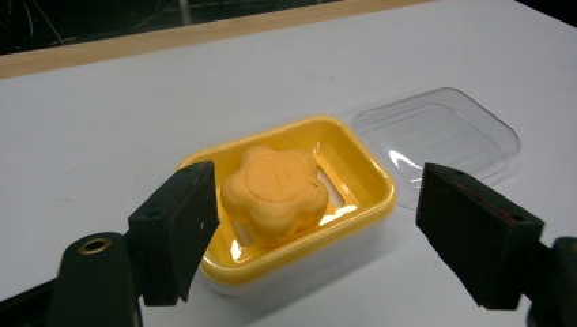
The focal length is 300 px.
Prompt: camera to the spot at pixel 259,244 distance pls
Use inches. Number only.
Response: 6.9

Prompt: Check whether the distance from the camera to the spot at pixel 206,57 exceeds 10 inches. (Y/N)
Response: Y

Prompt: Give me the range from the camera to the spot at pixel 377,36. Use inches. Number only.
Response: 15.4

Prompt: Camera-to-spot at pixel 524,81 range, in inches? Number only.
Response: 13.5

